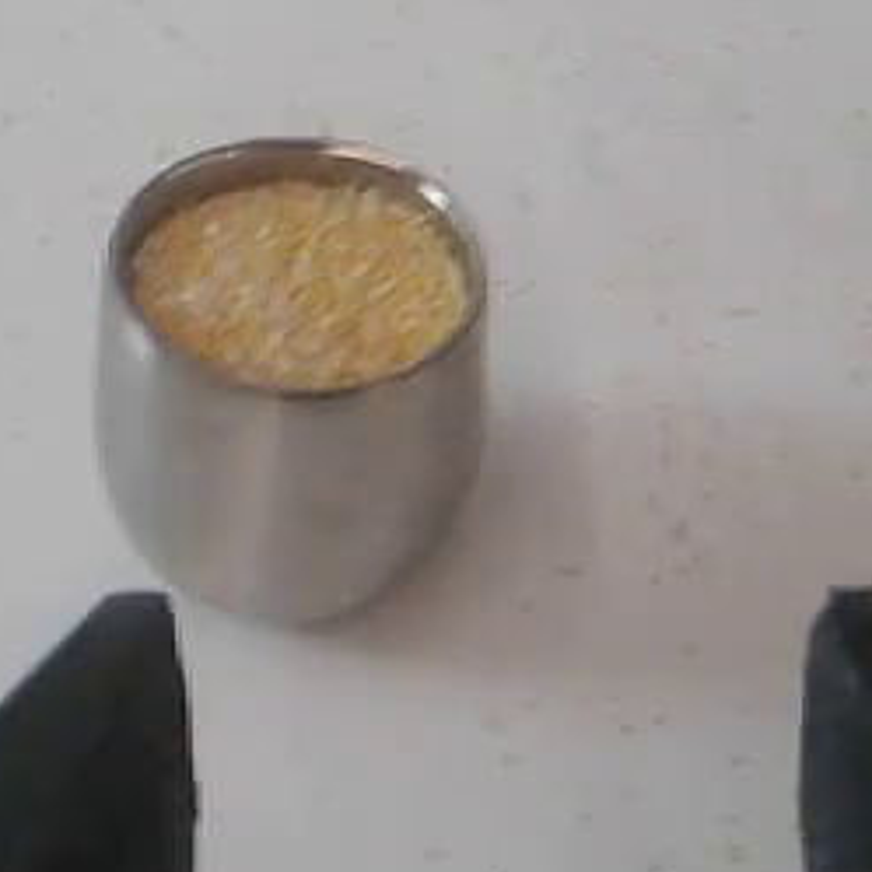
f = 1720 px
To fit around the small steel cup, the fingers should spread 68mm.
